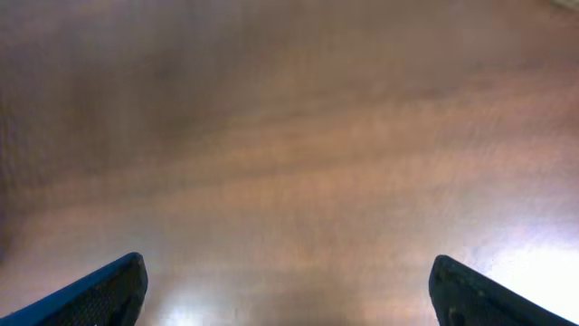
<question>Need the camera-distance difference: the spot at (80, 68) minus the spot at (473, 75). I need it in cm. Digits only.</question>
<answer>17.8</answer>
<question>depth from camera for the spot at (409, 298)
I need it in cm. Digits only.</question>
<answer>33.5</answer>
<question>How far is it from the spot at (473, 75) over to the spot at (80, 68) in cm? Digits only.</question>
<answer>60.2</answer>
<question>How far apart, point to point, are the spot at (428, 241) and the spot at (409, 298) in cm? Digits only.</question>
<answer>6.9</answer>
